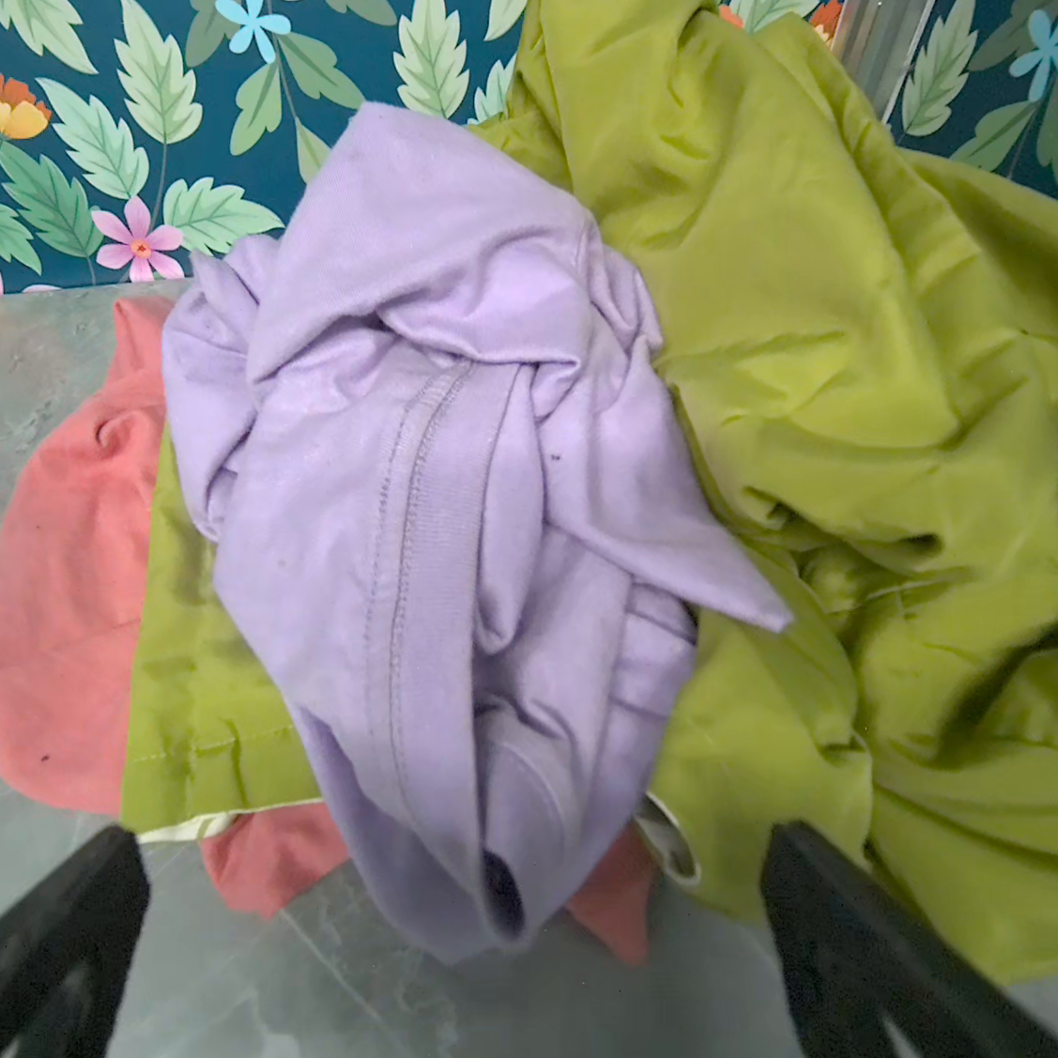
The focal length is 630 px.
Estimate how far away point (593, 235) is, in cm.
22.4
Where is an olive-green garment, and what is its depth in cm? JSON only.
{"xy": [1025, 706], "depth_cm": 13.3}
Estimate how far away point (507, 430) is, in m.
0.165
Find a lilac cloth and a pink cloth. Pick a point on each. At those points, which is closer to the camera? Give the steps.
Lilac cloth: pixel (443, 495), depth ≈ 15.4 cm
Pink cloth: pixel (55, 632), depth ≈ 22.0 cm
Comparison: 15.4 < 22.0
Closer: lilac cloth
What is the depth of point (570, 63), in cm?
23.3
